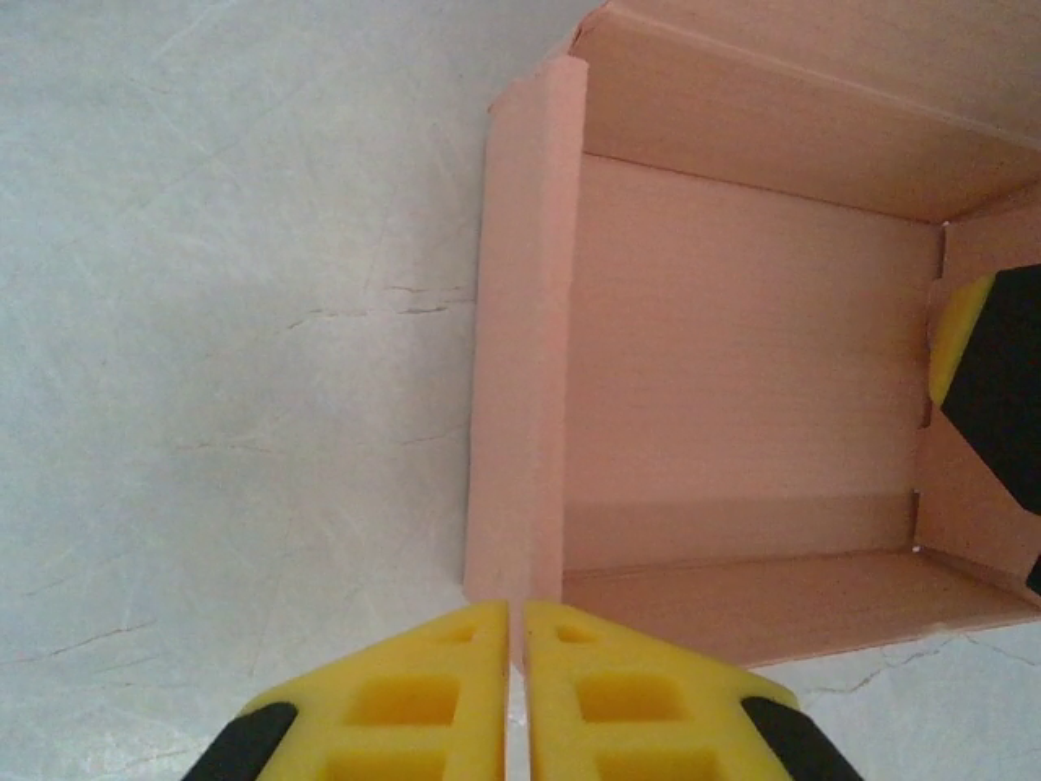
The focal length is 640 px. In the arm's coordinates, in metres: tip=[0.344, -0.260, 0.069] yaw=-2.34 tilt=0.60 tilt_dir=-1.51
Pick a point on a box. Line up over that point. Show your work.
Box: pixel (742, 196)
Going straight down, the gripper lands at: (418, 551)
Gap right in the picture ≈ 0.083 m
Gap up in the picture ≈ 0.083 m
Picture right, in the arm's axes = (cos(yaw), sin(yaw)) = (cos(-2.34), sin(-2.34)) = (-0.696, -0.718)
Picture up, in the arm's axes = (-sin(yaw), cos(yaw)) = (0.718, -0.696)
Move = gap right × picture right + gap up × picture up = 0.083 × (-0.696, -0.718) + 0.083 × (0.718, -0.696) = (0.002, -0.117) m
New position = tip + move = (0.344, -0.260) + (0.002, -0.117) = (0.346, -0.377) m
Length of the move = √(0.002² + (-0.117)²) = 0.117 m
Lined up to begin with (within 0.02 m)? 0.117 ≥ 0.02, so no
